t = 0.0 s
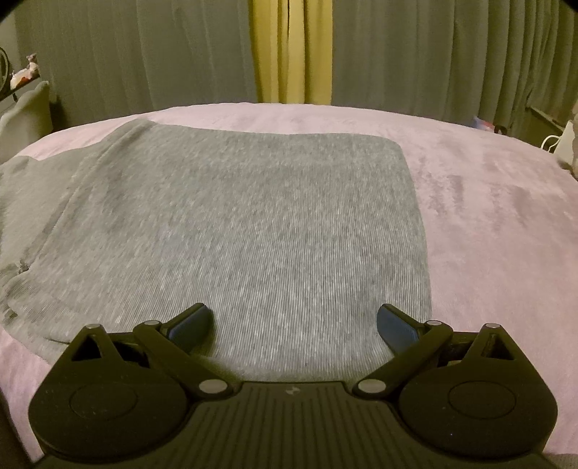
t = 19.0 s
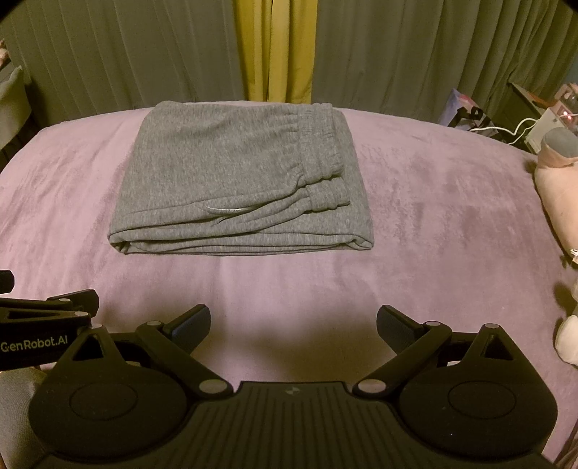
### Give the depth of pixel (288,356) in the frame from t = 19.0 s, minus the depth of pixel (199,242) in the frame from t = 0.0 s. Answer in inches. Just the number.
2.8

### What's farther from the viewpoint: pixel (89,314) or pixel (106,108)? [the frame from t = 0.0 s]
pixel (106,108)

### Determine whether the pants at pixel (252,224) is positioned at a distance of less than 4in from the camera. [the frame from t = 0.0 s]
no

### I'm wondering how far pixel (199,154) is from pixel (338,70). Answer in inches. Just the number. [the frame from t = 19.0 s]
38.7

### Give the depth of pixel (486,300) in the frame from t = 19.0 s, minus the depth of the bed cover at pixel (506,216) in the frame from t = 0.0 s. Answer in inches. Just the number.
3.5

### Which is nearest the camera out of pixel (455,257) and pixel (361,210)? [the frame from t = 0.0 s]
pixel (455,257)

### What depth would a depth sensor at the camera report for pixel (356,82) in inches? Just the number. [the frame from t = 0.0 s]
37.3

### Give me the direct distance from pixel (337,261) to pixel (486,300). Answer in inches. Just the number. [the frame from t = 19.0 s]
8.9

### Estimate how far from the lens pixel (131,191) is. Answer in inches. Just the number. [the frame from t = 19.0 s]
11.7

